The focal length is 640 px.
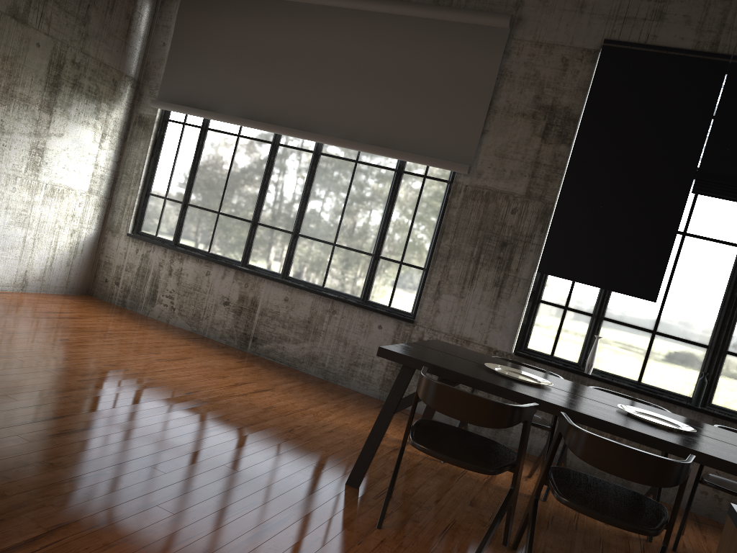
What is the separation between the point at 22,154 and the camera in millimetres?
7440

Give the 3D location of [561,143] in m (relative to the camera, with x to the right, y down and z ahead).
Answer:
(2.05, -1.63, 6.79)

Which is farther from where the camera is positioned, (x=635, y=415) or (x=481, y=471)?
(x=635, y=415)

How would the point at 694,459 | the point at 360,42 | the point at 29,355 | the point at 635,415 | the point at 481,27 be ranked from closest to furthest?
the point at 694,459, the point at 635,415, the point at 29,355, the point at 481,27, the point at 360,42

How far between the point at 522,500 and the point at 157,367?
3579 mm

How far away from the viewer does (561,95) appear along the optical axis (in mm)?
6805

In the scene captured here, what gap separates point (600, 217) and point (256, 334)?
4.26m

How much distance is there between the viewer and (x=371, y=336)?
747 cm

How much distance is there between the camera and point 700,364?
250 inches

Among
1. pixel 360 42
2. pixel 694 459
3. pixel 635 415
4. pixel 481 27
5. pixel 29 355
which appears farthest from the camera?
pixel 360 42

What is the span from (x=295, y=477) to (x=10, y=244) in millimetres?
5328

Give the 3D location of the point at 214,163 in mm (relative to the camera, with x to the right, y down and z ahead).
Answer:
(-2042, -1771, 8437)

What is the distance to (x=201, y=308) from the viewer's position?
27.3 feet

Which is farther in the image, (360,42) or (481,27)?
(360,42)

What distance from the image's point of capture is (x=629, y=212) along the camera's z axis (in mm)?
6546

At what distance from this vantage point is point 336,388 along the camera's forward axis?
24.2 feet

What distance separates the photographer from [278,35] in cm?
799

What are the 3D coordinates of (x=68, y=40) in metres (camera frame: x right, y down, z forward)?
(-3.56, -3.05, 7.58)

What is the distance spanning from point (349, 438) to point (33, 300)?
14.9ft

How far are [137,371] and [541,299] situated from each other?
419cm

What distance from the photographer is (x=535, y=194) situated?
6.87 metres

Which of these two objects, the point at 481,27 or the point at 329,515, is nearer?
the point at 329,515

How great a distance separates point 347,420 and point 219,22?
549 cm
